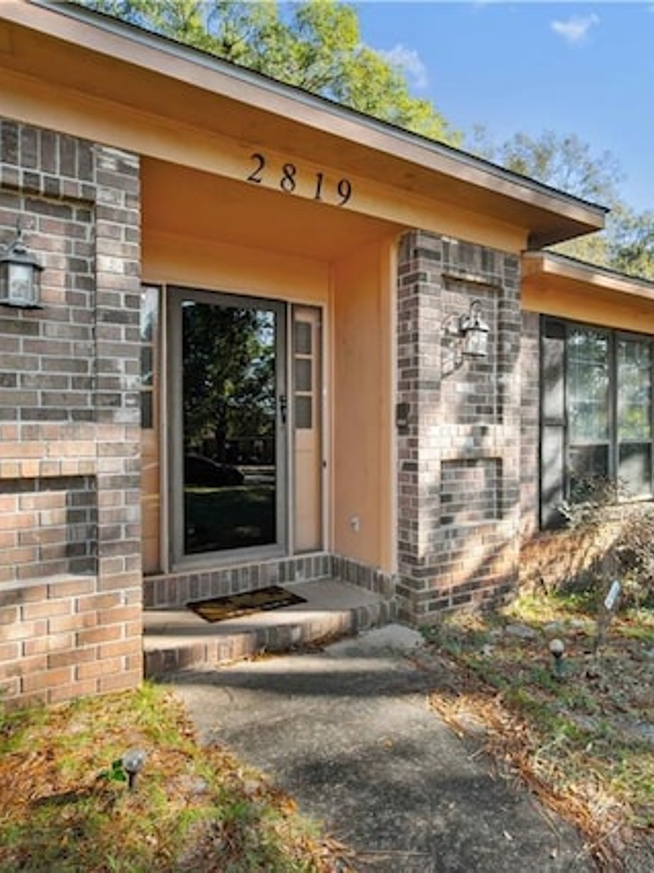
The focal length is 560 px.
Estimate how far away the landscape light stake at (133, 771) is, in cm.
200.6
